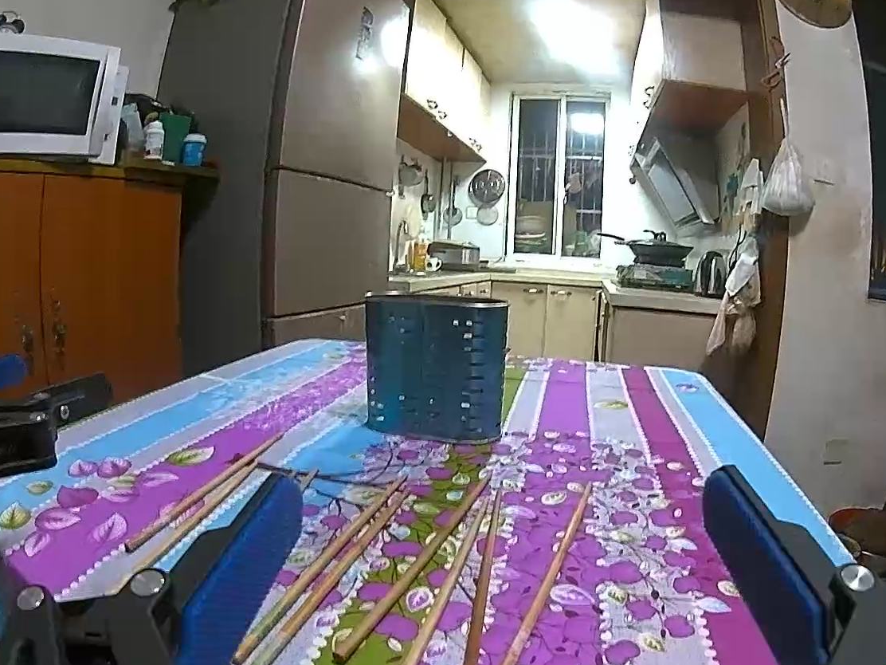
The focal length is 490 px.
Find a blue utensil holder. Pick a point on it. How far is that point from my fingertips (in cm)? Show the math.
Where the fingertips would meet: pixel (507, 478), depth: about 12.9 cm
Blue utensil holder: pixel (436, 352), depth: about 46.8 cm
Ahead = object depth - fingertip depth = 46.8 - 12.9 = 33.9 cm
Right of the fingertips: about -6.5 cm
Down from the fingertips: about -2.7 cm
Total distance = sqrt(ahead^2 + right^2 + down^2) = sqrt(33.9^2 + (-6.5)^2 + (-2.7)^2) = 34.6 cm
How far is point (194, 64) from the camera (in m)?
1.038
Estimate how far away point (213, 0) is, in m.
0.991
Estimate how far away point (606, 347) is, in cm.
193.3
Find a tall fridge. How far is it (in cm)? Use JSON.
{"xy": [290, 68], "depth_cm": 93.7}
